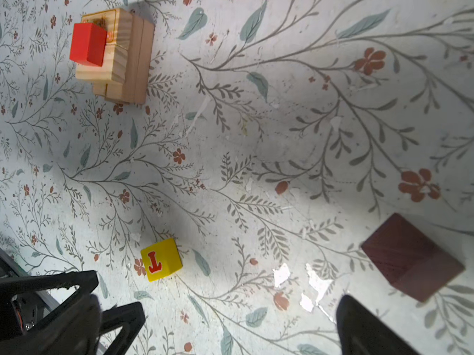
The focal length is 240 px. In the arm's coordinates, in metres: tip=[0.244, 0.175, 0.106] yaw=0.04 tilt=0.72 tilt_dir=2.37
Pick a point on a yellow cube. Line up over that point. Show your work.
Yellow cube: at (161, 259)
Going straight down, the gripper lands at: (284, 248)
Gap right in the image ≈ -0.107 m
Gap up in the image ≈ -0.019 m
Image right, in the arm's axes = (cos(yaw), sin(yaw)) = (cos(0.04), sin(0.04)) = (0.999, 0.040)
Image up, in the arm's axes = (-sin(yaw), cos(yaw)) = (-0.040, 0.999)
Move = gap right · image right + gap up · image up = -0.107 · (0.999, 0.040) + (-0.019) · (-0.040, 0.999) = (-0.106, -0.023) m
Goal = tip + move = (0.244, 0.175) + (-0.106, -0.023) = (0.138, 0.152) m
Length of the move = √((-0.106)² + (-0.023)²) = 0.108 m
Lined up before the move (within 0.02 m)? 0.108 ≥ 0.02, so no
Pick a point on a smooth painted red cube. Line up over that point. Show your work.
Smooth painted red cube: at (88, 45)
Going straight down, the gripper lands at: (284, 248)
Gap right in the image ≈ -0.150 m
Gap up in the image ≈ 0.156 m
Image right, in the arm's axes = (cos(yaw), sin(yaw)) = (cos(0.04), sin(0.04)) = (0.999, 0.040)
Image up, in the arm's axes = (-sin(yaw), cos(yaw)) = (-0.040, 0.999)
Move = gap right · image right + gap up · image up = -0.150 · (0.999, 0.040) + 0.156 · (-0.040, 0.999) = (-0.156, 0.150) m
Goal = tip + move = (0.244, 0.175) + (-0.156, 0.150) = (0.088, 0.325) m
Length of the move = √((-0.156)² + 0.150²) = 0.216 m
Lined up before the move (within 0.02 m)? 0.216 ≥ 0.02, so no
